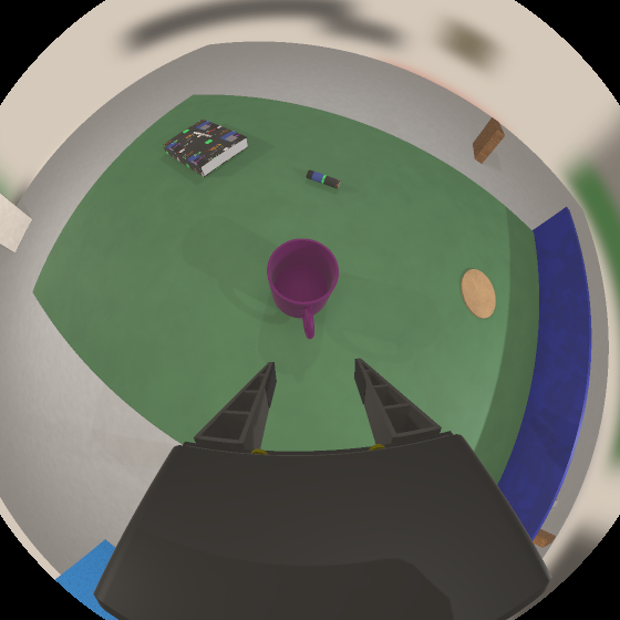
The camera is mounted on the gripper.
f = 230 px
So is the book near (205, 147) further from the camera than 0.2 meters, would you say? (Y/N)
Answer: Y
Any idea how far the book near (205, 147) is from the battery near (323, 178)? I need it in meters.
Answer: approximately 0.273 meters
Depth estimate for the mug near (302, 279), please. I need it in meters.
Answer: approximately 0.351 meters
If I'm looking through this camera, how far away is the coaster near (478, 293)? I need it in meters.
Answer: approximately 0.377 meters
Quick sanity check: the battery near (323, 178) more than 0.2 meters out from the camera? (Y/N)
Answer: Y
